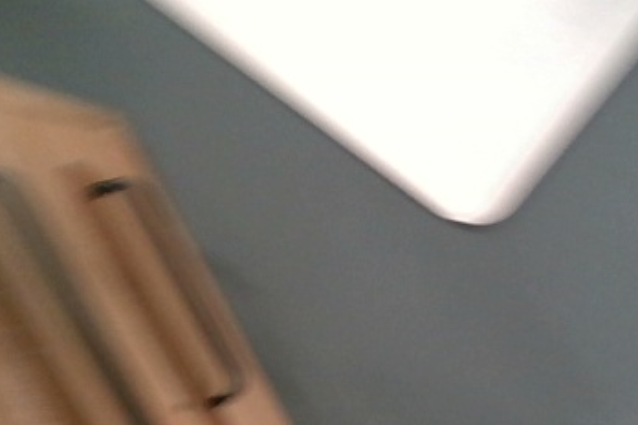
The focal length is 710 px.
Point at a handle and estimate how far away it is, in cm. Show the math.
Position in the image: (127, 206)
Edges: (113, 177), (225, 402)
Span in pixels = sqrt((225 - 113)^2 + (402 - 177)^2) = 251 px
Actual span ≈ 16.9 cm
Depth = focal length * actual span / span in pixels = 710 * 16.9 / 251 = 47.8 cm
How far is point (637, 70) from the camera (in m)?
0.544
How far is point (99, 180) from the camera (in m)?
0.491
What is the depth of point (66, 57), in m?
0.584
